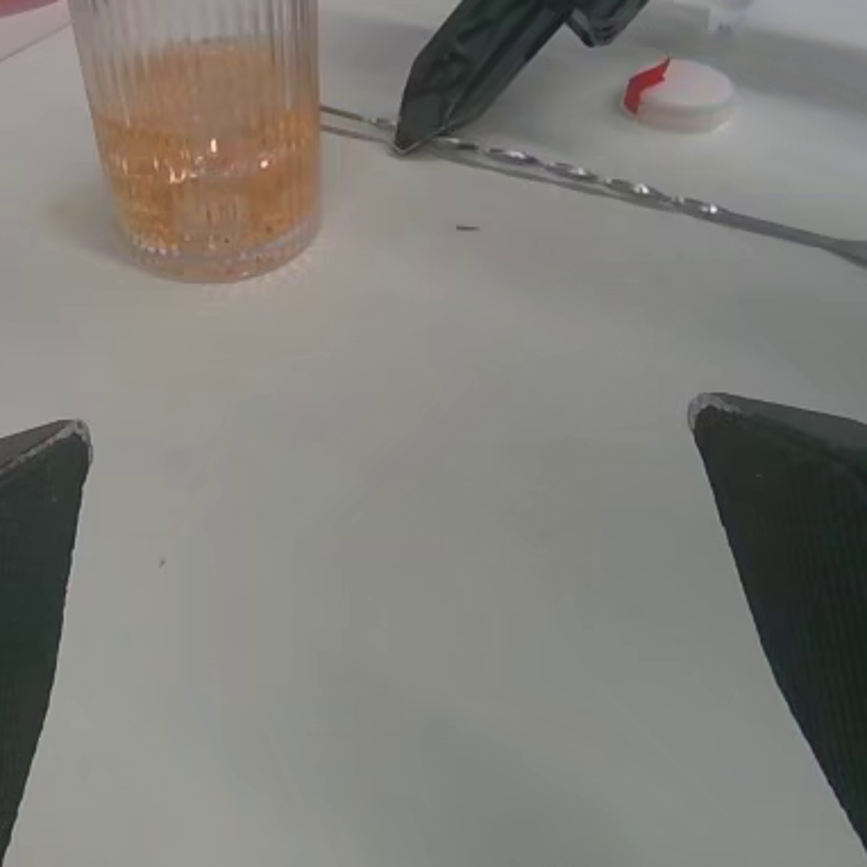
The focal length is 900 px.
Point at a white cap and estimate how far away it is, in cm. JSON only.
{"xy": [682, 96], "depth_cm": 32.6}
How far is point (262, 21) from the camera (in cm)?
23.2
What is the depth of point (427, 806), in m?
0.153
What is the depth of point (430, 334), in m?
0.249
